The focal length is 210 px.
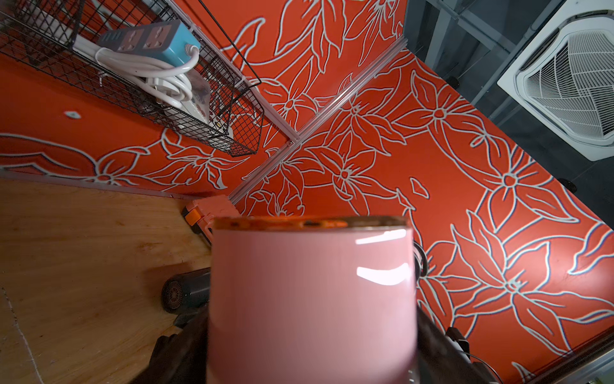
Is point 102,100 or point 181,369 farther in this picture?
point 102,100

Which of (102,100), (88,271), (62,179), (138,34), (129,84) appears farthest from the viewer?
(62,179)

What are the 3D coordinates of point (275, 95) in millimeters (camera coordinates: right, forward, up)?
(-106, 657, 258)

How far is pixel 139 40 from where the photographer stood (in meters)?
0.271

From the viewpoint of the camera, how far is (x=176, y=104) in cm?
25.9

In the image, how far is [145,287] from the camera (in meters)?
0.436

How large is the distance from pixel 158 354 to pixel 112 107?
531mm

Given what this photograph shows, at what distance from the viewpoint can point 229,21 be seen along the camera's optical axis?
0.426 m

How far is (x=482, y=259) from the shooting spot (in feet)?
2.200

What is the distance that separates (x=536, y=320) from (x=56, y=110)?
47.71 inches

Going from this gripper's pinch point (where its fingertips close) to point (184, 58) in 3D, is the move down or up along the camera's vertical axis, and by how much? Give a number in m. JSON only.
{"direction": "up", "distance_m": 0.196}

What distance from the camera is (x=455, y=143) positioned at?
737 millimetres

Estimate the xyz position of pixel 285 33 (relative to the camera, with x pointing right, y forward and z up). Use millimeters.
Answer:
(-60, 521, 345)

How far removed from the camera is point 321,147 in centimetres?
88.4

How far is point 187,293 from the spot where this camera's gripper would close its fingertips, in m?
0.450

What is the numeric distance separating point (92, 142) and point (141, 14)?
272 millimetres

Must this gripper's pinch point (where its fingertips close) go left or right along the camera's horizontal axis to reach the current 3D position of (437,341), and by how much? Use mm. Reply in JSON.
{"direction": "right", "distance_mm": 41}

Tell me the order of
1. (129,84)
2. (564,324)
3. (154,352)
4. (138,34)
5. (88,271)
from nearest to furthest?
(154,352) < (129,84) < (138,34) < (88,271) < (564,324)

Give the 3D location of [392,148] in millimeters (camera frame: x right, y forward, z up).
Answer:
(303, 798, 130)

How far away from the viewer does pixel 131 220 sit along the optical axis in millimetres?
503

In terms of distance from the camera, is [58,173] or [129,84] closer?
[129,84]

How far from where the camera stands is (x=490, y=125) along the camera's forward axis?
28.07 inches

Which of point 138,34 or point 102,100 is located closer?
point 138,34

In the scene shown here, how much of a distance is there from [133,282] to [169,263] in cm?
9.1

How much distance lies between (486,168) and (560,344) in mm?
490

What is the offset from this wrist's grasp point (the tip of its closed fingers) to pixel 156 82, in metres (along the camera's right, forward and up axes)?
(-0.180, 0.155, 0.163)

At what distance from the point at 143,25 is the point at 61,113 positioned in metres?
0.253
